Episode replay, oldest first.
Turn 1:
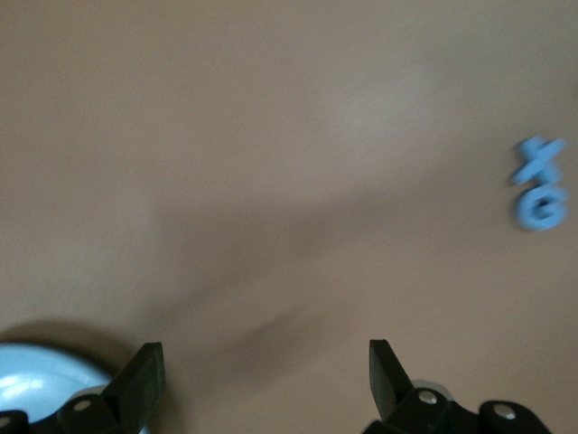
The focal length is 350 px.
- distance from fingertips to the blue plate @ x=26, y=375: 21.2 cm
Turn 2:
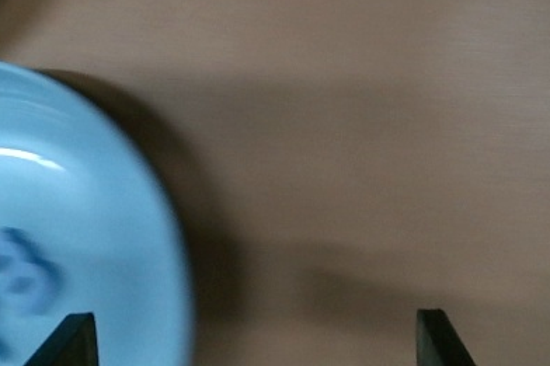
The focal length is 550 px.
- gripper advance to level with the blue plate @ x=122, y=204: 6.7 cm
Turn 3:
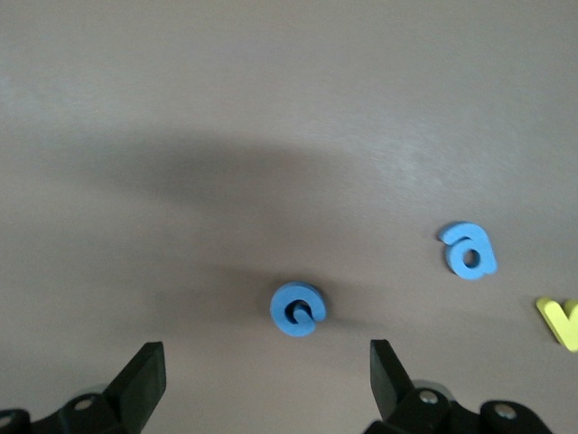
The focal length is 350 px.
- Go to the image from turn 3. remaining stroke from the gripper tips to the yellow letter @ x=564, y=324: 3.1 cm
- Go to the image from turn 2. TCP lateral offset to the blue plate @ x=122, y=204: 6.0 cm to the left
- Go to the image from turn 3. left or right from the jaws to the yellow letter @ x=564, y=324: right
